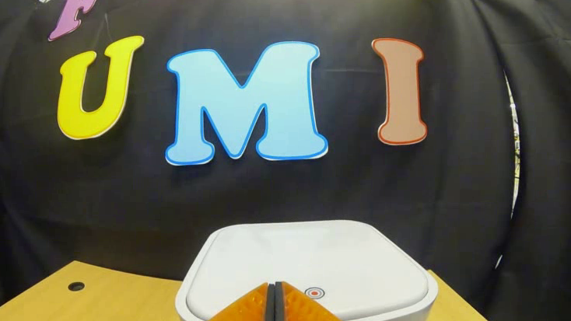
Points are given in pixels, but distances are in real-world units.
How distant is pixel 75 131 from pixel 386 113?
0.791 meters

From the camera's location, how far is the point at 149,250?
0.539m

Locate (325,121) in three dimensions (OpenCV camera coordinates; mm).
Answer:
(85, -95, 518)

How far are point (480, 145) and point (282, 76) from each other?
0.558 metres

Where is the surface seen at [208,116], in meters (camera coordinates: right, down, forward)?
(-0.163, -0.107, 0.503)

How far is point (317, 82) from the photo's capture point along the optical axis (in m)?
0.511

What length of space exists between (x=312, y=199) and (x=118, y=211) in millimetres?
492

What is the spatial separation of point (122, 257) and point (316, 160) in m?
0.613

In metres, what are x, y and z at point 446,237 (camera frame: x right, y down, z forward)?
(0.474, 0.241, 0.576)

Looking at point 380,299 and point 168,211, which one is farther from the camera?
point 168,211

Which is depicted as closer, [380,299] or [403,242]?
[380,299]

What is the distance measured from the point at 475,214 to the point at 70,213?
1.177 meters

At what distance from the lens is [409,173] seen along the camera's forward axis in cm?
57.3

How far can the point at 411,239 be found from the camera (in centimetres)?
59.8

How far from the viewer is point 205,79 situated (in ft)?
1.641

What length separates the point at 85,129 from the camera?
479mm

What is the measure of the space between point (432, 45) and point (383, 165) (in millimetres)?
421

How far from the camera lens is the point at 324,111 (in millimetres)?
516

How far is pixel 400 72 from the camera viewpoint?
52.7 centimetres

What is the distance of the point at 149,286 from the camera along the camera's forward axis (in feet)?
1.662
